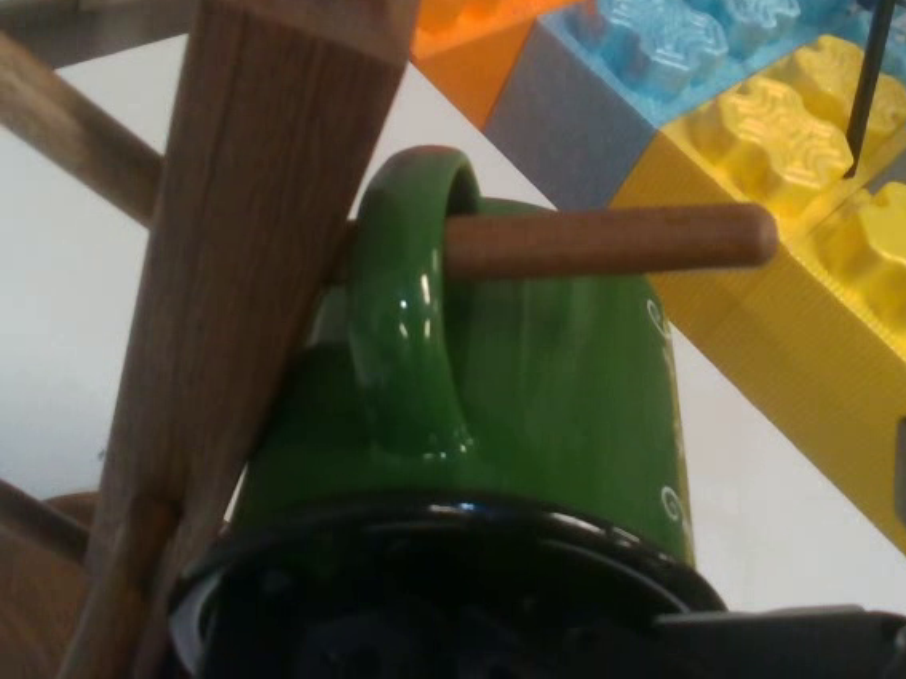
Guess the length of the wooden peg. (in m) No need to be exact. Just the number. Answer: 0.04
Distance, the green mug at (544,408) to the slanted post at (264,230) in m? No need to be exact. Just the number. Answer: 0.05
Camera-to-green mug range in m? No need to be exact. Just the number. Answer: 0.14
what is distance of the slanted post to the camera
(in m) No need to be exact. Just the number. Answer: 0.12
